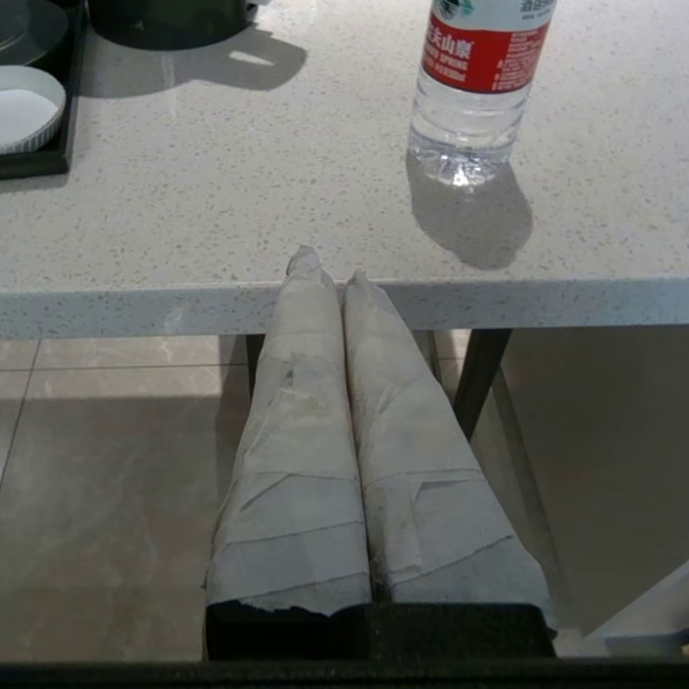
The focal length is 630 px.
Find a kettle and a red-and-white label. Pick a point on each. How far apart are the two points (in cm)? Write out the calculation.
Kettle: pixel (149, 17), depth ≈ 44.4 cm
Red-and-white label: pixel (488, 28), depth ≈ 29.7 cm
Offset across the image ≈ 21.0 cm
Depth offset = 44.4 - 29.7 = 14.7 cm
Straight-line distance = √(offset across the image² + depth offset²) = √(21.0² + 14.7²) = 25.6 cm
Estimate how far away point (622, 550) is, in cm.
83.8
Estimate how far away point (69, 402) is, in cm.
129.1
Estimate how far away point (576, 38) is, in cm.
46.1
